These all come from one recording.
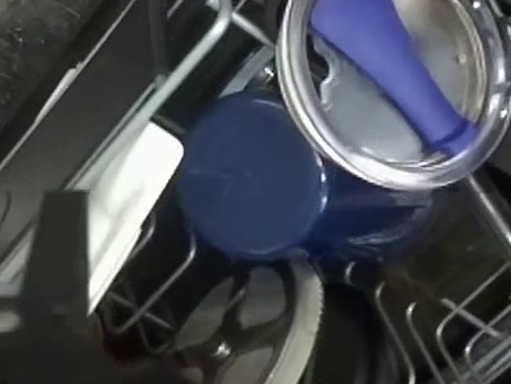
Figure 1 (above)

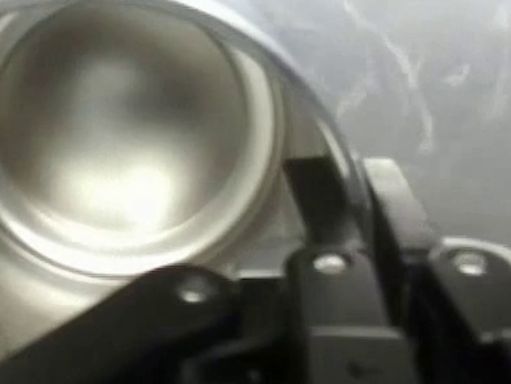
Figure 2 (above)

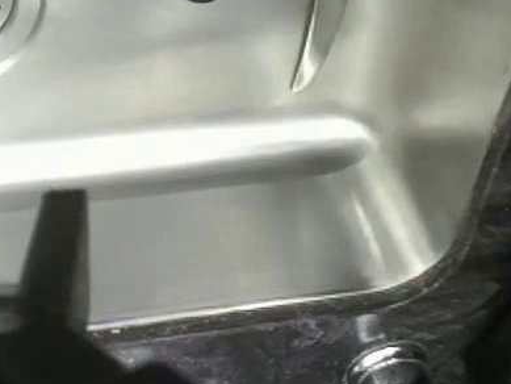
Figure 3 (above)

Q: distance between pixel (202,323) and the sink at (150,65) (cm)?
They're about 15.4 cm apart.

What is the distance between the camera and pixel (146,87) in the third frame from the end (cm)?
It's 34.5 cm away.

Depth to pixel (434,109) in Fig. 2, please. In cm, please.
24.6 cm or so.

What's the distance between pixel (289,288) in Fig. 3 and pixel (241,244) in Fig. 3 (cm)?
I get 4.2 cm.

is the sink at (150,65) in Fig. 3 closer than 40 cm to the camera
No

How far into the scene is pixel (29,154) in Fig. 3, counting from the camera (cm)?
58.8 cm from the camera.

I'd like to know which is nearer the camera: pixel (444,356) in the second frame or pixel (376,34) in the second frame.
Pixel (444,356) in the second frame, by the look of it.

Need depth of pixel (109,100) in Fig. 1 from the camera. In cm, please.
It's 37.1 cm away.

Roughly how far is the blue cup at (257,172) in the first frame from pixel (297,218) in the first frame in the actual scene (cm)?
Looks like 2.1 cm.

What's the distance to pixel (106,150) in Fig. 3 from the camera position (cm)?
It's roughly 60.0 cm from the lens.

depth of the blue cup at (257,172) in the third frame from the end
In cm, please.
It's about 34.1 cm away.

